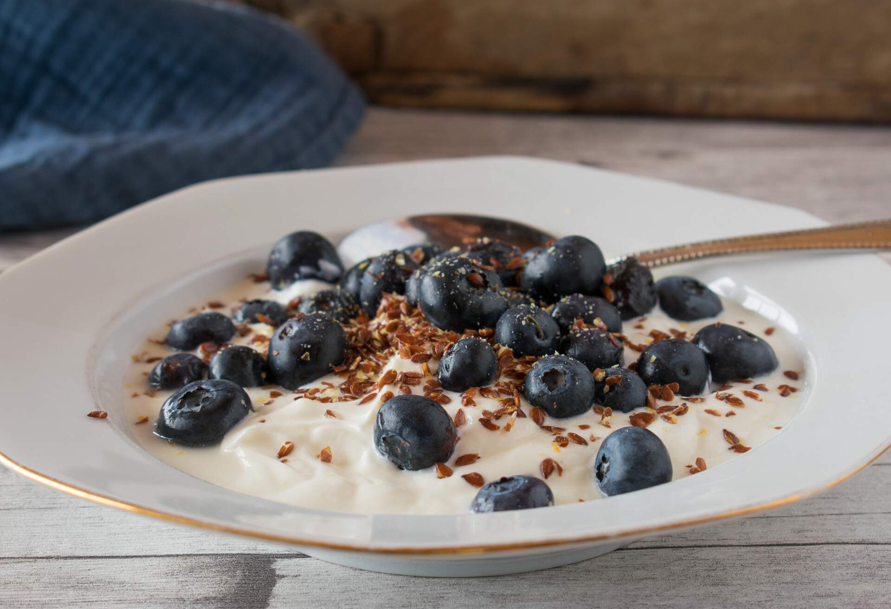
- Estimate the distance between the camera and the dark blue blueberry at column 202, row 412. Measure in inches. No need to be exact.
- 9 in
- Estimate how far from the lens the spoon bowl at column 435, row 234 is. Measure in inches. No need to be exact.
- 12 in
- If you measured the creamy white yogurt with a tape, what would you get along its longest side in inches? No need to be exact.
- 5 in
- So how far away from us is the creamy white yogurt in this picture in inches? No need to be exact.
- 9 in
